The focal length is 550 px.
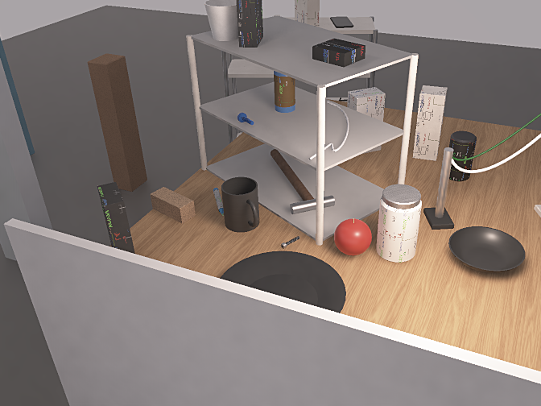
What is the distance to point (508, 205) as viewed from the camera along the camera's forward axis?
53.61 inches

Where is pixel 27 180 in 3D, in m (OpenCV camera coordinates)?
(-1.011, -0.096, 2.339)

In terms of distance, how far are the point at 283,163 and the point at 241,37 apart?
0.384 m

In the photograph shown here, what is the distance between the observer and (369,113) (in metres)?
1.555

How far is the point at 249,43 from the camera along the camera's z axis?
1.273 meters

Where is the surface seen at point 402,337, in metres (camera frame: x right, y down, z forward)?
(0.180, 0.183, 0.744)

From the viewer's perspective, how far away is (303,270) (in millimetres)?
1165

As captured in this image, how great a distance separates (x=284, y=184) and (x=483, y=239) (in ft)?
1.725

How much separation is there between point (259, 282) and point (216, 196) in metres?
0.351

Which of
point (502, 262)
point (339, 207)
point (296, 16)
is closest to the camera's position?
point (502, 262)

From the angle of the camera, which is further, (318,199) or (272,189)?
(272,189)

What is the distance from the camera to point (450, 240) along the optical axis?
1195 mm

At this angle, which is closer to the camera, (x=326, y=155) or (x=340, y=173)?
(x=326, y=155)

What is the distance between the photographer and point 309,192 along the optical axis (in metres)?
1.438

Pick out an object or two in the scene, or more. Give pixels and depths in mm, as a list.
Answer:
- bowl (486, 249): 1209 mm
- box (429, 122): 1514 mm
- hammer (299, 188): 1413 mm

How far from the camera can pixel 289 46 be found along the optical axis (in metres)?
1.278

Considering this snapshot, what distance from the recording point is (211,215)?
54.05 inches

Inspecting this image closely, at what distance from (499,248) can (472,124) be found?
680 millimetres
